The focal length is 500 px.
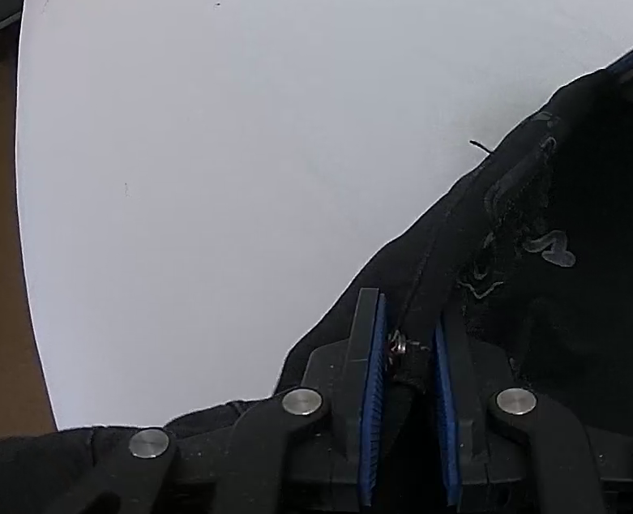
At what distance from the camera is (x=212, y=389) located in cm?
17.8

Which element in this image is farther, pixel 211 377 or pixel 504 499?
pixel 211 377

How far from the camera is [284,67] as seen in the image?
25.7 cm

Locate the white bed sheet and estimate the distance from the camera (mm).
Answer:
(301, 19), 278 mm

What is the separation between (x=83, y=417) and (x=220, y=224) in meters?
0.103

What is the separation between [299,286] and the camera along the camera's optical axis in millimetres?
193

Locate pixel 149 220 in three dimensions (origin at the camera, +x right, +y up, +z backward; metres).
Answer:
(-0.077, 0.014, -0.220)

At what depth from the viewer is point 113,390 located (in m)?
0.184

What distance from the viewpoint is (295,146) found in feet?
0.746

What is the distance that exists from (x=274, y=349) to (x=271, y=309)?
16 mm

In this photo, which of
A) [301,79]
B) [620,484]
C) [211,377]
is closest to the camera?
[620,484]

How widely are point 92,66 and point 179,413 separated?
23.4 centimetres

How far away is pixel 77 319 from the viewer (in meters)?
0.202

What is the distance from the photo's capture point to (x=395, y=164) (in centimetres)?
21.4

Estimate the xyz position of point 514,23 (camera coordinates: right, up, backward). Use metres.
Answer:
(0.115, 0.137, -0.254)

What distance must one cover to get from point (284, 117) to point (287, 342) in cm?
11.4

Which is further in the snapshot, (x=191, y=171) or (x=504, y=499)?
(x=191, y=171)

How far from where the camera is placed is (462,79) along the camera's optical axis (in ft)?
0.771
